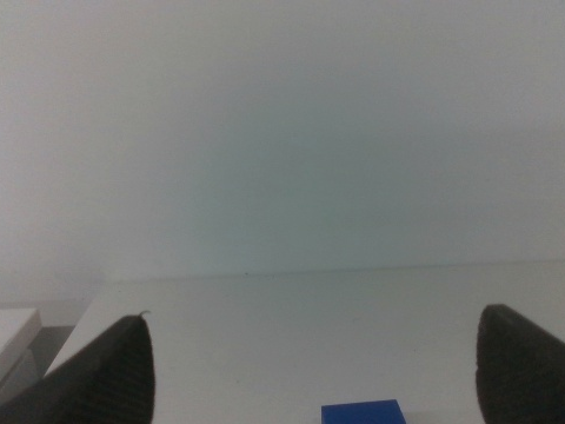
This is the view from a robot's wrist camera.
What's the distance from my viewpoint to the spot at pixel x=308, y=356? -> 49.5 cm
Measure the straight-line distance from the spot at pixel x=71, y=153 to the spot at pixel x=71, y=180. -> 3.2 cm
How far into the scene is the spot at pixel x=545, y=322, counting from the camera? -> 52.9 cm
Would the spot at pixel x=538, y=397 be farther from the viewpoint than the spot at pixel x=71, y=180? Write 1 for yes and 0 for no. -> 0
